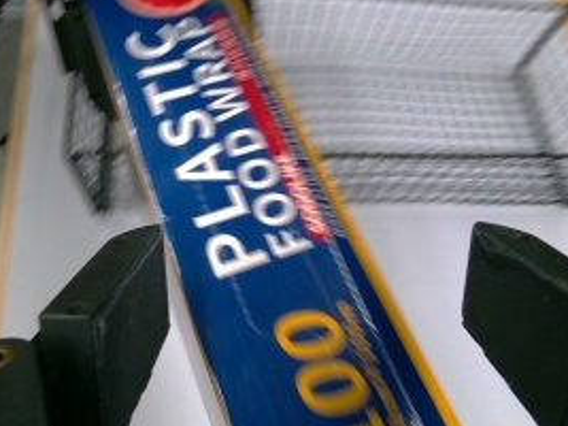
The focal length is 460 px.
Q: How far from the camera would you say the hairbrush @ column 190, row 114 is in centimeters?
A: no hairbrush in this image
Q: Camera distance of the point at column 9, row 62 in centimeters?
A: 110.5
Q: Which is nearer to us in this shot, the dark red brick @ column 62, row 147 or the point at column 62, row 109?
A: not in the image
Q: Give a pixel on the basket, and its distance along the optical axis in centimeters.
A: column 462, row 103, 40.9 centimetres
